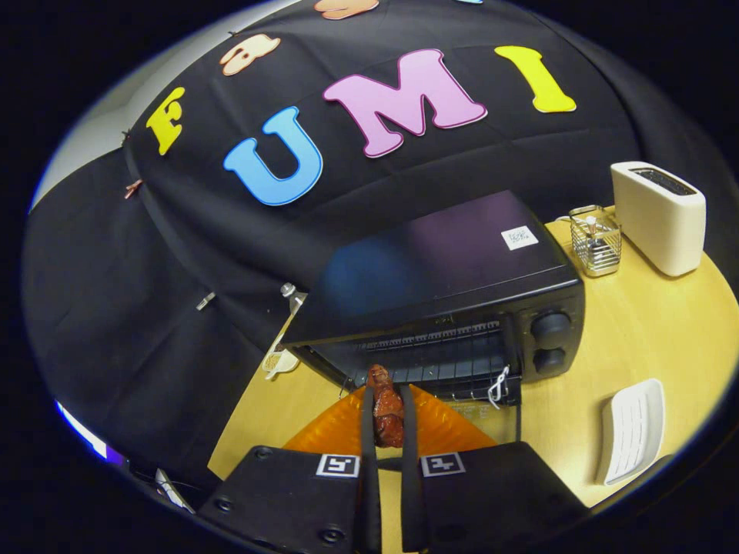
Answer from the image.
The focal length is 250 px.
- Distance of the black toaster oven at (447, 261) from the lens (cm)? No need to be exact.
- It's about 23 cm away.
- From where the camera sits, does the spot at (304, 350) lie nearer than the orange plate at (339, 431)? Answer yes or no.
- no
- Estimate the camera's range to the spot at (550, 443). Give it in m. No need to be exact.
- The camera is 0.16 m from the spot at (550, 443).
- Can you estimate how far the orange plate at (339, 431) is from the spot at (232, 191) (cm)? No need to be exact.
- I get 89 cm.
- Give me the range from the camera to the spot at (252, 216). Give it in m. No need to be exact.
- Looks like 0.78 m.
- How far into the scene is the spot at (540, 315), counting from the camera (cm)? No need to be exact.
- Its depth is about 16 cm.
